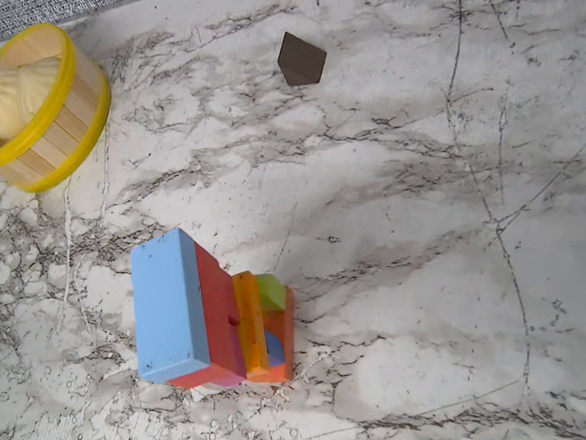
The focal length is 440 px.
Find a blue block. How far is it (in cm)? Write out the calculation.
Position in the image: (174, 352)
Edges: (157, 238), (177, 378)
Span in the image = sqrt((177 - 157)**2 + (378 - 238)**2) = 141 px
True span ~ 6.2 cm
Distance = focal length * true span / span in the image = 440 * 6.2 / 141 = 19.3 cm
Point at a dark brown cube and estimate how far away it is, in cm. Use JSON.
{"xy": [302, 59], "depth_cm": 36.4}
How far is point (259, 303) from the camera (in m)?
0.270
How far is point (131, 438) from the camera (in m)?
0.342
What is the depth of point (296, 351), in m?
0.303
